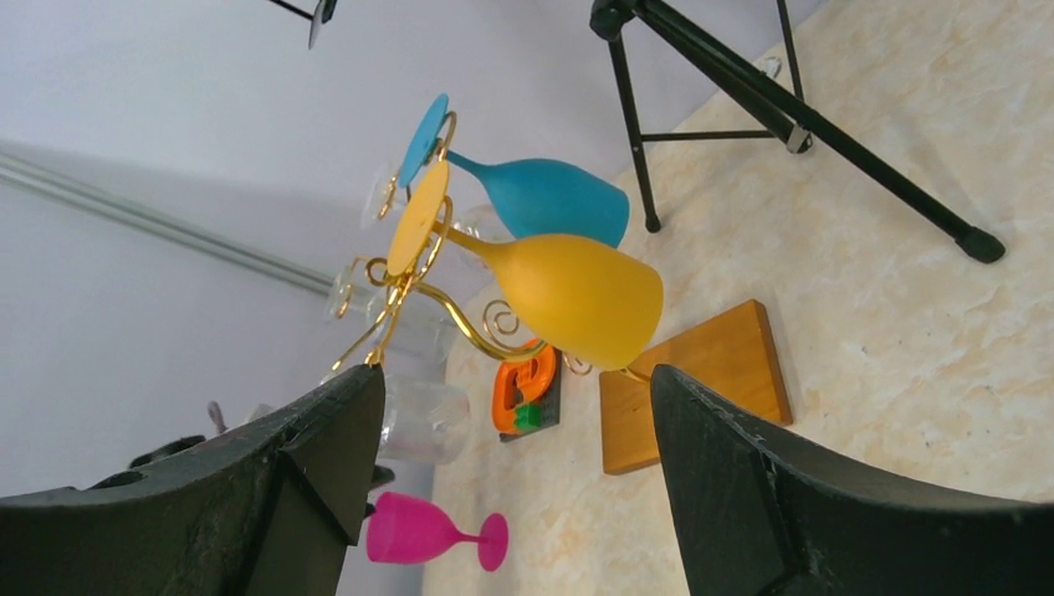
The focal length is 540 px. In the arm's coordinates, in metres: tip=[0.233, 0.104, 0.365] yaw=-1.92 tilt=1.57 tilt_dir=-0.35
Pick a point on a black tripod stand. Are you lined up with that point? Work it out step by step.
Black tripod stand: at (762, 93)
Going straight down, the gripper lands at: (1012, 570)
Error right in the picture ≈ 0.049 m, ignoring height (the point only appears left of the landing spot because of the viewpoint)
Error up in the picture ≈ 0.278 m
Picture right, in the arm's axes = (cos(yaw), sin(yaw)) = (cos(-1.92), sin(-1.92)) = (-0.342, -0.940)
Picture up, in the arm's axes = (-sin(yaw), cos(yaw)) = (0.940, -0.342)
Move = error right × picture right + error up × picture up = 0.049 × (-0.342, -0.940) + 0.278 × (0.940, -0.342) = (0.245, -0.141) m
New position = tip + move = (0.233, 0.104) + (0.245, -0.141) = (0.478, -0.037) m
Distance to move = √(0.245² + (-0.141)²) = 0.283 m
Lined up (within 0.02 m)? 0.283 ≥ 0.02, so no
